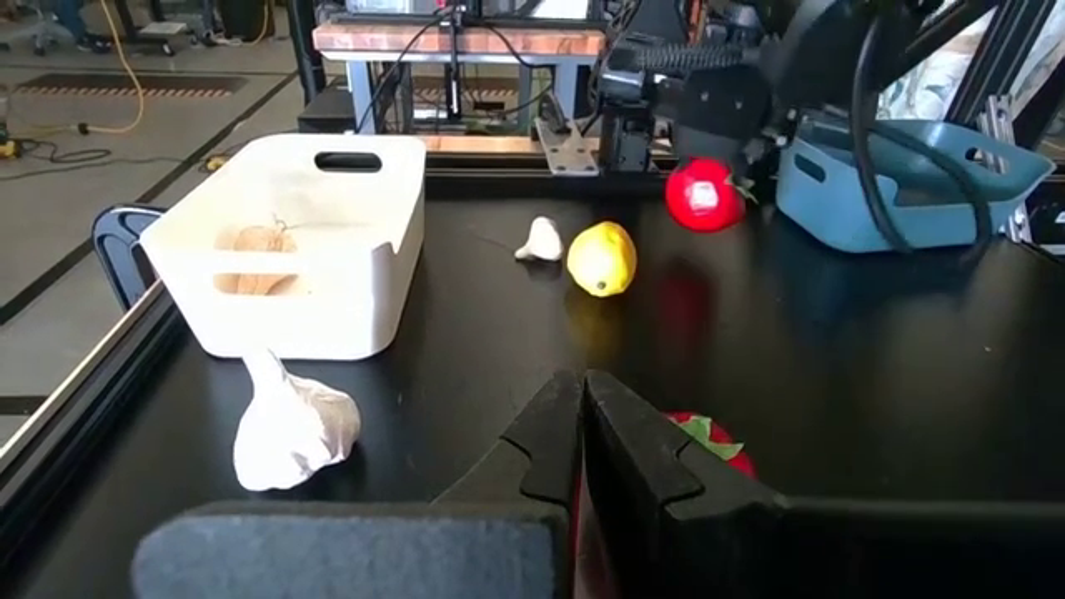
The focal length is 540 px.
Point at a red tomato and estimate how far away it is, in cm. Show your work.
Location: (704, 200)
Endpoints: (686, 164), (719, 230)
Size in the image = √((719 − 686)² + (230 − 164)²) = 74 px
Real size ≈ 6.3 cm
Distance = focal length × real size ÷ size in the image = 540 × 6.3 ÷ 74 = 46.0 cm
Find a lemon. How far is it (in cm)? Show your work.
Location: (601, 260)
Endpoints: (587, 230), (618, 293)
Size in the image = √((618 − 587)² + (293 − 230)²) = 70 px
Real size ≈ 5.2 cm
Distance = focal length × real size ÷ size in the image = 540 × 5.2 ÷ 70 = 40.1 cm
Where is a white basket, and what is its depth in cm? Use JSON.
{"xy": [350, 213], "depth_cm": 47.3}
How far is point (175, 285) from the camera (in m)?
0.31
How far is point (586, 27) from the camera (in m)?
1.52
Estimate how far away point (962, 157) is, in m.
0.53
